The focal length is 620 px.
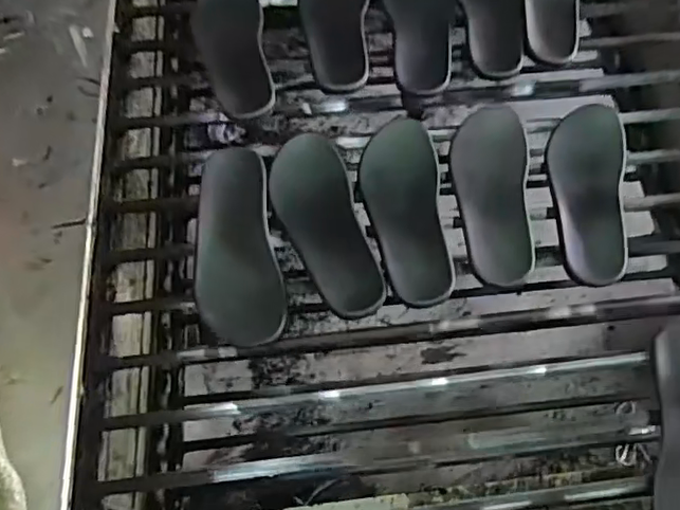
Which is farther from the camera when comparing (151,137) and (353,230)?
(151,137)

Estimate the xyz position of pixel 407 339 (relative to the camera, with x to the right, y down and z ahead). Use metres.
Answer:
(0.079, 0.098, 0.691)

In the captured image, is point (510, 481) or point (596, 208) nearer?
point (596, 208)

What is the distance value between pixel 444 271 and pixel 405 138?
7.34 inches

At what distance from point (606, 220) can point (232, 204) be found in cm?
42.2

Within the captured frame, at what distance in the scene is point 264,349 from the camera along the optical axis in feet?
2.179

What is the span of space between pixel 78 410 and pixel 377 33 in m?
0.637

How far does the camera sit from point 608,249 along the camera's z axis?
0.659 m

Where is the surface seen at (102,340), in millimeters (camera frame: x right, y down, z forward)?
(-255, 100, 716)

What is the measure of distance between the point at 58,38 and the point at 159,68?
1.270ft

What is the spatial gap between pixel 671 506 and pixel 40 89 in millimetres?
847

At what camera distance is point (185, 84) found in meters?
1.263

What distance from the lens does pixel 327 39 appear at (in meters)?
0.864

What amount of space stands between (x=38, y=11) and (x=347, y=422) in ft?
2.923

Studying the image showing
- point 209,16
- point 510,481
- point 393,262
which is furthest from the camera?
point 209,16

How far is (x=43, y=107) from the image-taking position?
82.2cm

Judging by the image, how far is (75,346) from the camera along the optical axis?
0.652 metres

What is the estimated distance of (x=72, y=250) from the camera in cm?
70.5

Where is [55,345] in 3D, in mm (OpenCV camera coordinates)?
(-278, 97, 657)

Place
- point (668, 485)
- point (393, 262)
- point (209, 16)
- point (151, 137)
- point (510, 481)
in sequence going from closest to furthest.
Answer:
1. point (668, 485)
2. point (393, 262)
3. point (510, 481)
4. point (209, 16)
5. point (151, 137)

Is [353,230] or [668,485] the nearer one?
[668,485]

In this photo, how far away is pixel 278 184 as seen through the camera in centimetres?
75.7

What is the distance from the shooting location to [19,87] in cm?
85.5
